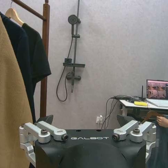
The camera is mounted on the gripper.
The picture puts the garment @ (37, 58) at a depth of 0.6 meters.
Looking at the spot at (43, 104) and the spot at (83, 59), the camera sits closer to the spot at (43, 104).
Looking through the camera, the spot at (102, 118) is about 1.9 meters away.
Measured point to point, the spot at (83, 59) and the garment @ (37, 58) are 1.3 meters apart.
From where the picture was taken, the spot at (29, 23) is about 1.8 meters away.
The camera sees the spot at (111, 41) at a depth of 1.8 meters.
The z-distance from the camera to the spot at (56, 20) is 1.8 meters.
